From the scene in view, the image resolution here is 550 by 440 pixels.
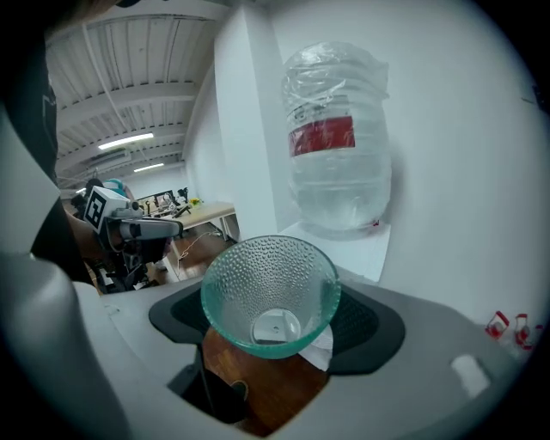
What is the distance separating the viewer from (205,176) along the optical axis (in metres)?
2.134

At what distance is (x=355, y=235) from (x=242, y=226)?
0.866 m

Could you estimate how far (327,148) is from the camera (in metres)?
0.240

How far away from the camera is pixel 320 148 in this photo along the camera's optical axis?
9.79 inches

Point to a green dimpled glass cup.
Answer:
(268,290)

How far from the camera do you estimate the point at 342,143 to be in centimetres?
22.0

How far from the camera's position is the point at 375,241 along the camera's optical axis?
279 mm

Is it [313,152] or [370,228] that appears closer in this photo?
[313,152]

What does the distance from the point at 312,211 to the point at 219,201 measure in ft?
6.158

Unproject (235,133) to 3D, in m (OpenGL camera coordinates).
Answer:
(-0.260, 0.543, -0.735)

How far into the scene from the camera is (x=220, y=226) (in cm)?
266.3

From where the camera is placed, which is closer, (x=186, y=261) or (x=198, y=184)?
(x=186, y=261)

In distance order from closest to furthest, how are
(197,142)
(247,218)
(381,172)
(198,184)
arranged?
(381,172) < (247,218) < (197,142) < (198,184)

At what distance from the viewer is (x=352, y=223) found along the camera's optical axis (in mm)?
287

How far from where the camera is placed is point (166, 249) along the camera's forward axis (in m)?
0.212

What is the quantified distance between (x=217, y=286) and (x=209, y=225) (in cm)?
387.5

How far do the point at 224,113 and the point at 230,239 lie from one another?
7.036 ft

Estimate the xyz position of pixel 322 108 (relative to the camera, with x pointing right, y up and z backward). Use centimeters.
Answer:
(9.5, 21.8, -20.6)
